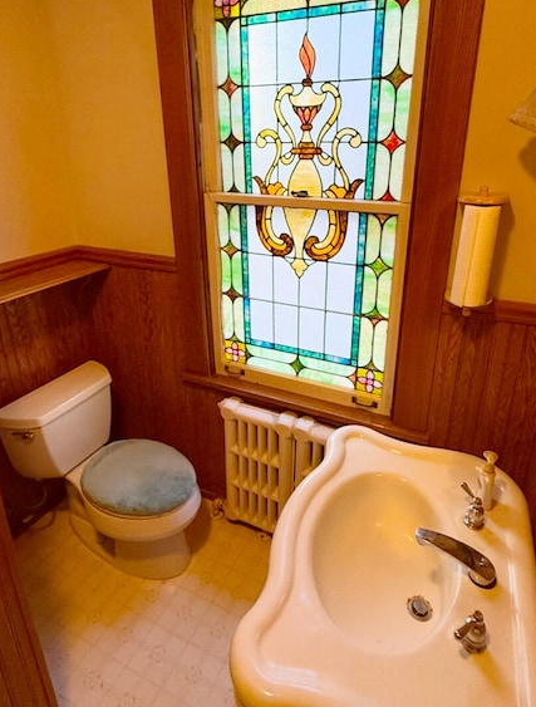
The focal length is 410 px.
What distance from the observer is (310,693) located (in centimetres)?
72

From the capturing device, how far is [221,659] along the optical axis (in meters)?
1.54

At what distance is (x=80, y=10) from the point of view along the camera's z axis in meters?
1.26

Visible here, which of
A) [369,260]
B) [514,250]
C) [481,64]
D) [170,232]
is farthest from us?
[170,232]

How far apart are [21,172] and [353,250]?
49.4 inches

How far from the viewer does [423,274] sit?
1.15m

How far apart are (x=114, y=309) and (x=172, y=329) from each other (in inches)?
12.0

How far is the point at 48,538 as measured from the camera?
194 centimetres

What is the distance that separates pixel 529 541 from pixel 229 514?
49.3 inches

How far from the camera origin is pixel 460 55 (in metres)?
0.87

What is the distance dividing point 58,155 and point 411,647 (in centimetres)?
186

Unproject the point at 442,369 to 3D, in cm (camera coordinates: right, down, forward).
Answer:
(54, 4, 126)

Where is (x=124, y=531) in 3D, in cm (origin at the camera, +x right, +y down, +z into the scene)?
(-49, 60, 156)

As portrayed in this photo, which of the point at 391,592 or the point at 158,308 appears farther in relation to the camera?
the point at 158,308

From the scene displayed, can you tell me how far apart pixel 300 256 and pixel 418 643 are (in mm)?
1022

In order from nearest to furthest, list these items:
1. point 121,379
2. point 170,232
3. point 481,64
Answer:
point 481,64 < point 170,232 < point 121,379

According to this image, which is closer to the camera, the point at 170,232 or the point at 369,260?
the point at 369,260

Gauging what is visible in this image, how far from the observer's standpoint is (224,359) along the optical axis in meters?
1.67

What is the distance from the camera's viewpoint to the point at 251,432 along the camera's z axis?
1619mm

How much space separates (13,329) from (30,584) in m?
0.99

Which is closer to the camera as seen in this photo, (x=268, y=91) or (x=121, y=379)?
(x=268, y=91)

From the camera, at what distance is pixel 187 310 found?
157 centimetres

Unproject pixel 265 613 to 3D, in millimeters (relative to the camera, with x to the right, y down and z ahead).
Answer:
(-1, 452, 812)
